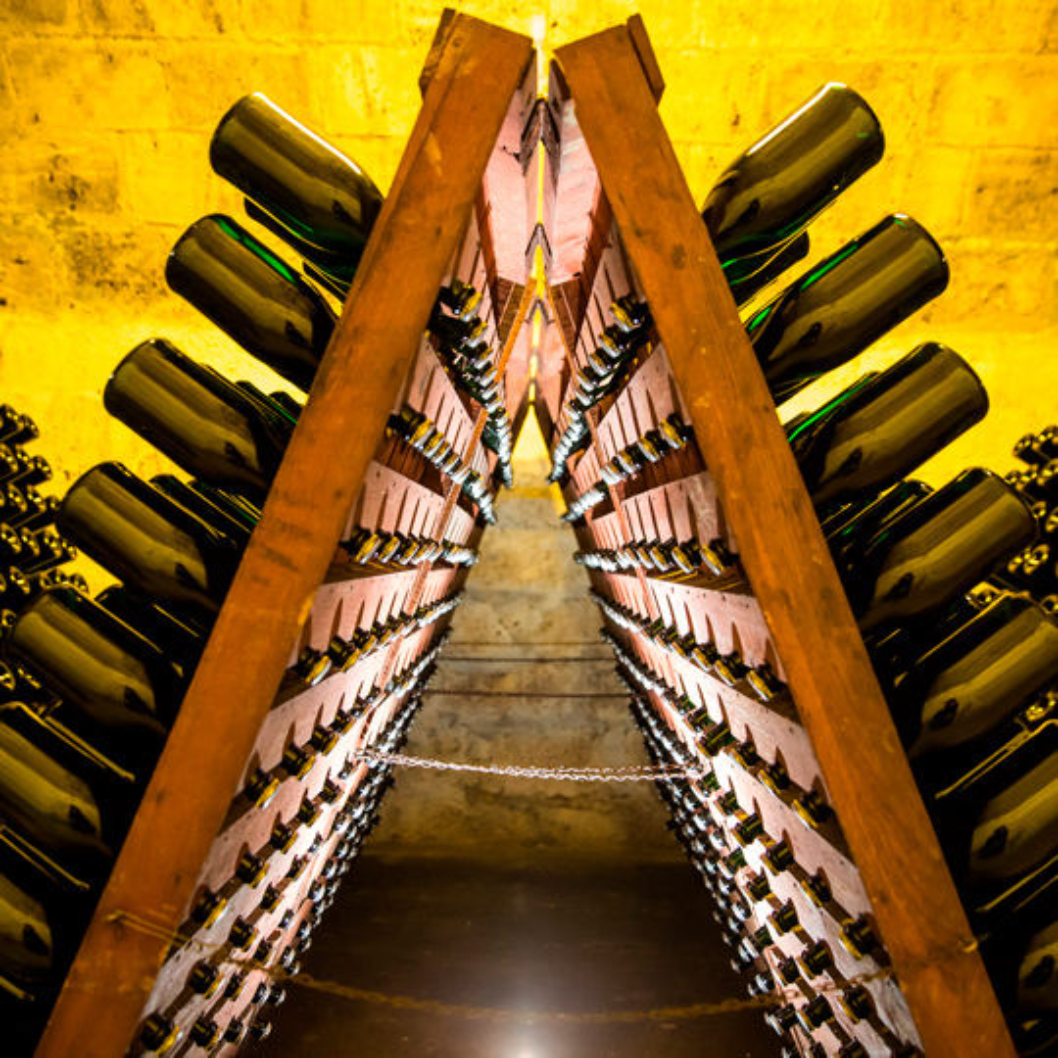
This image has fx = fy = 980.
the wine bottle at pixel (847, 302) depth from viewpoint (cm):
89
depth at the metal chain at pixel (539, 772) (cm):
147
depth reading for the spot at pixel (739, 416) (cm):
83
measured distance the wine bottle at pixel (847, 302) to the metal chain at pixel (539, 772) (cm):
86
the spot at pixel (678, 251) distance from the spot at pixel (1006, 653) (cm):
46
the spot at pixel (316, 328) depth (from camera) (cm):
91
